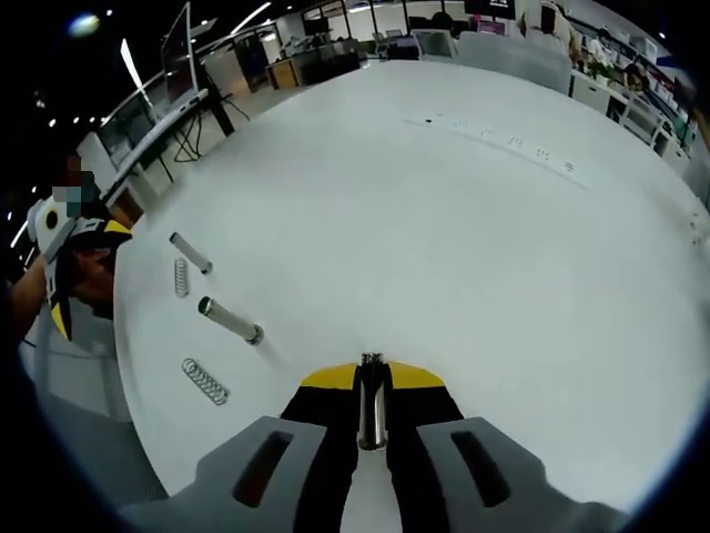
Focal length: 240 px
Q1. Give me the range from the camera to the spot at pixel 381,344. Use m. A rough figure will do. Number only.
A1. 0.15

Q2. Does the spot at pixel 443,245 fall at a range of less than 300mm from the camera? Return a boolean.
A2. True

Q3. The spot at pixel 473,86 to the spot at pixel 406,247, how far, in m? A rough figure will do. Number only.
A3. 0.56

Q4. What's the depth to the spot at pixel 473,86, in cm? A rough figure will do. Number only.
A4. 43

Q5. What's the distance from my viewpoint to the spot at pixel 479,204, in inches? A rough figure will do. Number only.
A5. 8

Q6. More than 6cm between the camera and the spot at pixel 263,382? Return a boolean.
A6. True

